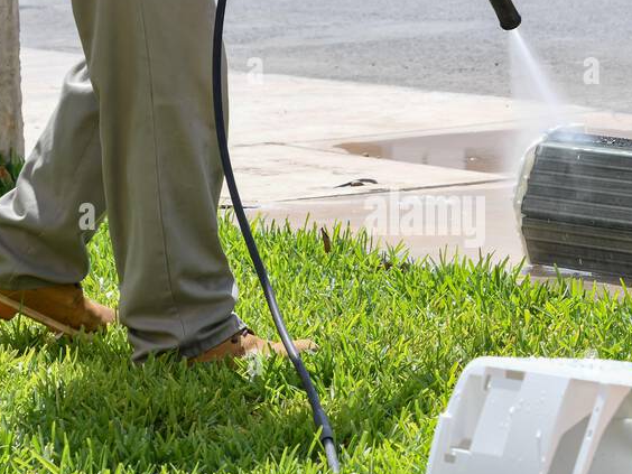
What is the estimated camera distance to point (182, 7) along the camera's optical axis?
4.19 m

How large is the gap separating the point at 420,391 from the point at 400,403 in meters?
0.08

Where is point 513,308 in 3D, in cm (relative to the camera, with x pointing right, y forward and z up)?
(50, 474, -18)

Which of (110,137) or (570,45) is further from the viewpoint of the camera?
(570,45)

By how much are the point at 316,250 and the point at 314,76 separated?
4.96 meters

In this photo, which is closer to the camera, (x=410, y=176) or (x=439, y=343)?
(x=439, y=343)

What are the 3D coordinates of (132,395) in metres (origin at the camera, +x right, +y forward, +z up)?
(-0.39, 4.09, -0.34)

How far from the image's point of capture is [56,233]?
4.60 metres

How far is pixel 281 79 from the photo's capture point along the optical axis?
33.5 ft

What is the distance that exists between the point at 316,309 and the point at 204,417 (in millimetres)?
925

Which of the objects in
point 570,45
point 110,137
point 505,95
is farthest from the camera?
point 570,45

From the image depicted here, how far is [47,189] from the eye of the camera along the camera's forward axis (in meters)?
4.62

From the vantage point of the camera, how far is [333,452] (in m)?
3.63

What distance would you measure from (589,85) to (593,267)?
421 centimetres

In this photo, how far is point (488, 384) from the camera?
2.91 metres

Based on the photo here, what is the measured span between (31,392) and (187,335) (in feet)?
1.23

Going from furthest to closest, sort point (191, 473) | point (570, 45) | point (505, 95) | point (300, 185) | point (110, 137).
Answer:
point (570, 45) > point (505, 95) > point (300, 185) > point (110, 137) > point (191, 473)

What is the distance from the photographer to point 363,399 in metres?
4.05

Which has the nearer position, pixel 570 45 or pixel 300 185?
pixel 300 185

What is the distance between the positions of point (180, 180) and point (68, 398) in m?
0.55

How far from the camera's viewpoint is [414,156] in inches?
296

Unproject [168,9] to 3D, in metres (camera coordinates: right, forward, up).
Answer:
(-0.32, 4.17, 0.50)

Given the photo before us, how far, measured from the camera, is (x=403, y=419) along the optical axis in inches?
153
